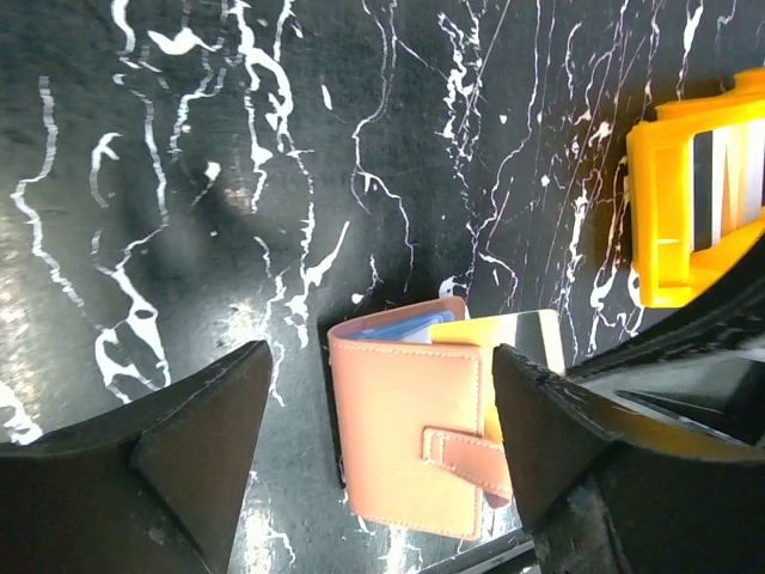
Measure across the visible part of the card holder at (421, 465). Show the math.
Physical span ≈ 11.0 cm
Opposite edges: (402, 308), (435, 533)
Span in the image = √((435 - 402)² + (533 - 308)²) = 227 px
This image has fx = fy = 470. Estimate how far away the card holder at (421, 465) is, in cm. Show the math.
Depth = focal length · physical span / span in the image = 470 · 11.0 / 227 = 22.8 cm
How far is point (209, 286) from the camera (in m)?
0.20
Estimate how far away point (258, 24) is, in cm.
18.5
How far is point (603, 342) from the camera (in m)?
0.34
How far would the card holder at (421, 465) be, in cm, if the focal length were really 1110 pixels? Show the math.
Depth = focal length · physical span / span in the image = 1110 · 11.0 / 227 = 53.8 cm
